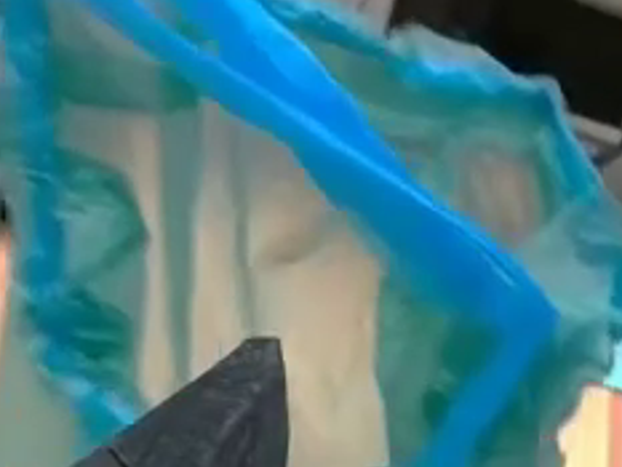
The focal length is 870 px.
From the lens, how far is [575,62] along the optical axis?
3.228 feet

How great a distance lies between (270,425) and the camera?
0.093 meters

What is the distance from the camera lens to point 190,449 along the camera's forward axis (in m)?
0.075

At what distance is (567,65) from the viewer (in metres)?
0.987
